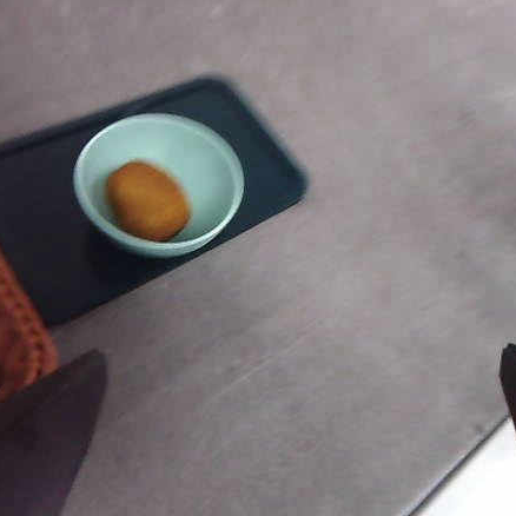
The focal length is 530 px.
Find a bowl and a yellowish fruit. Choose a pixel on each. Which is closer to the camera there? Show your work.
Bowl: pixel (173, 139), depth ≈ 45.4 cm
Yellowish fruit: pixel (149, 198), depth ≈ 41.0 cm
Comparison: 41.0 < 45.4
Closer: yellowish fruit
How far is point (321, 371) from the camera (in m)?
0.43
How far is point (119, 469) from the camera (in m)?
0.36
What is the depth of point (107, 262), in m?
0.43
